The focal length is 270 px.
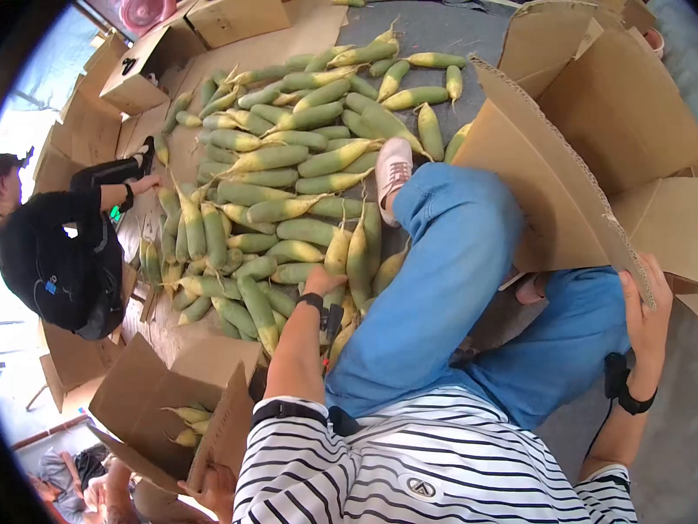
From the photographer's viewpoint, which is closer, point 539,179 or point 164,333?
point 539,179

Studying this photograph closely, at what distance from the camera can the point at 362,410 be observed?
33.5cm

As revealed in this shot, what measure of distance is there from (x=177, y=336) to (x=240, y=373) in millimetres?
547

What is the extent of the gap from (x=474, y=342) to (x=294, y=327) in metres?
0.523

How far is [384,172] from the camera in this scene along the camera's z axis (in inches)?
25.56

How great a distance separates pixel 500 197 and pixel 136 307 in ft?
4.154

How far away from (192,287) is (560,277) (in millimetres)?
898

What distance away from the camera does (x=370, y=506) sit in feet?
0.442

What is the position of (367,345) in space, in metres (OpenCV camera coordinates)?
(0.023, 0.108, 0.338)

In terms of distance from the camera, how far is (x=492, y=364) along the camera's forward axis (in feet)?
1.237

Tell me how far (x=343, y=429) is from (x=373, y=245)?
0.446 m

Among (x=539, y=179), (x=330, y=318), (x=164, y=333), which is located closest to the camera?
(x=539, y=179)

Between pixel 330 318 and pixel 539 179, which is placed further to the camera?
pixel 330 318

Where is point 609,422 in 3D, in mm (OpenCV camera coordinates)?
(357, 227, 185)

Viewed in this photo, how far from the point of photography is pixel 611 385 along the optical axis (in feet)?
0.637

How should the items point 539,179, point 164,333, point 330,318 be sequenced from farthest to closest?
point 164,333, point 330,318, point 539,179

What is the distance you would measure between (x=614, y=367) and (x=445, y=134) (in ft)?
2.452

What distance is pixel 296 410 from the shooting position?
23.8 centimetres

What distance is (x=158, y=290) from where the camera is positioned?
2.790 ft

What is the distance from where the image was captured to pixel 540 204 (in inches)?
13.50

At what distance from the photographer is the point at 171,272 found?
2.497 feet

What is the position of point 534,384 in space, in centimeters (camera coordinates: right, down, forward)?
(26.8, 18.0, 29.5)
